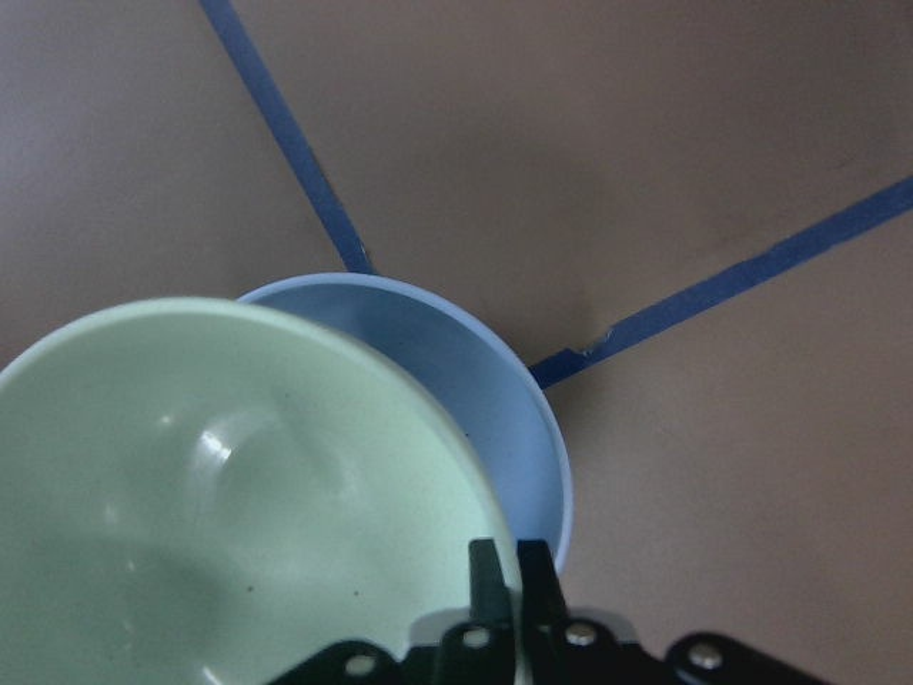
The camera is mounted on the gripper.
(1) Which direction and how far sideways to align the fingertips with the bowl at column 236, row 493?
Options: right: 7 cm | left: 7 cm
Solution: left: 7 cm
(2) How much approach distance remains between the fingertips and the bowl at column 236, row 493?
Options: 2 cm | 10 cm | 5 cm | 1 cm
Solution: 2 cm
